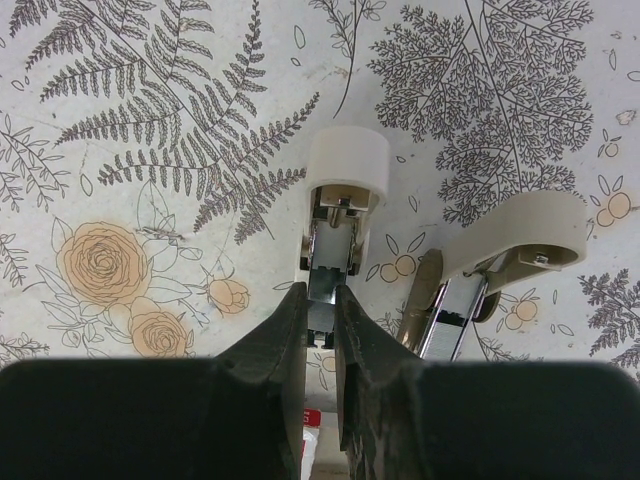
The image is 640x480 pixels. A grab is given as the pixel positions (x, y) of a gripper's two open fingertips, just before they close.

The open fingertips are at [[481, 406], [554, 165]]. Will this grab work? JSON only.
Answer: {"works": true}

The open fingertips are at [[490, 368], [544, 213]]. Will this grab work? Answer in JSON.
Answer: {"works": false, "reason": "finger_hits_object"}

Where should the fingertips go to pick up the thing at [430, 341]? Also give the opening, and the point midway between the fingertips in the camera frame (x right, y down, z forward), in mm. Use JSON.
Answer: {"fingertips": [[409, 243], [569, 293]], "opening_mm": 59, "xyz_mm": [57, 8, 132]}

